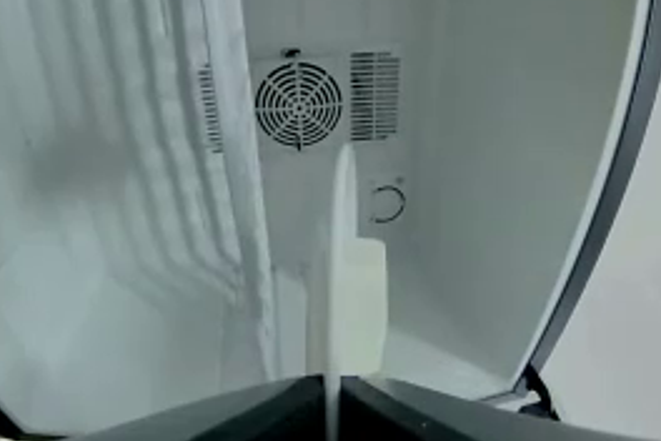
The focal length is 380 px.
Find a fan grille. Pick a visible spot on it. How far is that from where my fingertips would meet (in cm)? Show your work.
Where the fingertips would meet: at (352, 375), depth ~ 11.0 cm
Fan grille: at (301, 96), depth ~ 37.3 cm
Ahead = object depth - fingertip depth = 37.3 - 11.0 = 26.3 cm
Right of the fingertips ~ -3.3 cm
Down from the fingertips ~ -16.0 cm
Total distance = sqrt(ahead**2 + right**2 + down**2) = sqrt(26.3**2 + (-3.3)**2 + (-16.0)**2) = 31.0 cm
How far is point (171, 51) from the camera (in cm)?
32.1
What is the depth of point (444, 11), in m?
0.33
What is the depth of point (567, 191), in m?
0.24
